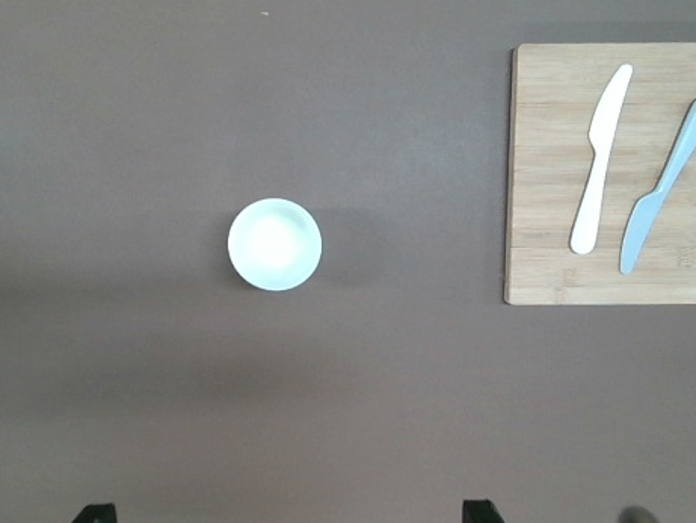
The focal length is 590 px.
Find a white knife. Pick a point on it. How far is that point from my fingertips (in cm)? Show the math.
Where the fingertips would meet: at (289, 510), depth: about 16.4 cm
White knife: at (612, 102), depth: about 52.8 cm
Ahead = object depth - fingertip depth = 52.8 - 16.4 = 36.4 cm
Right of the fingertips: about 26.9 cm
Down from the fingertips: about -23.7 cm
Straight-line distance = sqrt(ahead^2 + right^2 + down^2) = sqrt(36.4^2 + 26.9^2 + (-23.7)^2) = 51.1 cm
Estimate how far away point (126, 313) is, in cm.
57.1
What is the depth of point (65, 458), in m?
0.592
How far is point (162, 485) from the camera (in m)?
0.596
